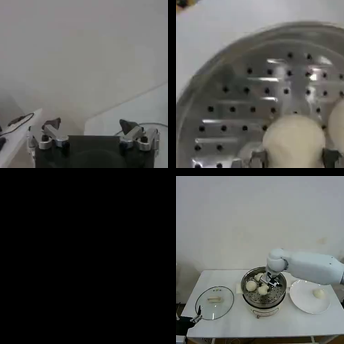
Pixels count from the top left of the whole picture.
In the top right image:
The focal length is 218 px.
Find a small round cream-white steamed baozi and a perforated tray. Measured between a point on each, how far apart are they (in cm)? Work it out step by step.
Small round cream-white steamed baozi: pixel (294, 142), depth ≈ 18.1 cm
Perforated tray: pixel (232, 121), depth ≈ 25.7 cm
Gap in the image plane ≈ 7.2 cm
Depth gap = 25.7 - 18.1 = 7.6 cm
Distance = √(gap in the image plane² + depth gap²) = √(7.2² + 7.6²) = 10.5 cm
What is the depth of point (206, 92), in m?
0.244
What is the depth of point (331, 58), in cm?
28.6
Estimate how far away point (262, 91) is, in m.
0.265
